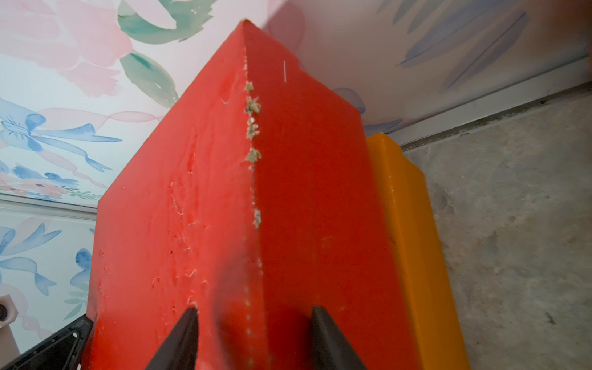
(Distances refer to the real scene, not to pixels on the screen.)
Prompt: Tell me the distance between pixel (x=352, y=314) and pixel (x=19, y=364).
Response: 31.3 cm.

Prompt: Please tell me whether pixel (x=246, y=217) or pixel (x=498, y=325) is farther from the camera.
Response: Pixel (x=498, y=325).

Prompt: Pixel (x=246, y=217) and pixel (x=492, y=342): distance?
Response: 25.7 cm.

